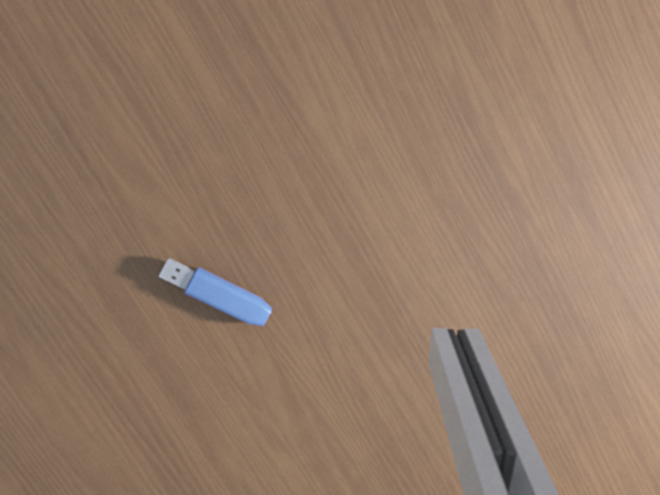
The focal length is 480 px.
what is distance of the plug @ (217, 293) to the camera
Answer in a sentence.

Relative to the camera, the plug @ (217, 293) sits at a depth of 0.198 m.

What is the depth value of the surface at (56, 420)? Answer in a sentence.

Seen from the camera, the surface at (56, 420) lies at a depth of 0.202 m.

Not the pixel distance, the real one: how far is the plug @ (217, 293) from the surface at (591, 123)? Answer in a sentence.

The direct distance between the plug @ (217, 293) and the surface at (591, 123) works out to 0.197 m.

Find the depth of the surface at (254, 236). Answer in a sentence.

In camera coordinates, the surface at (254, 236) has a depth of 0.210 m.

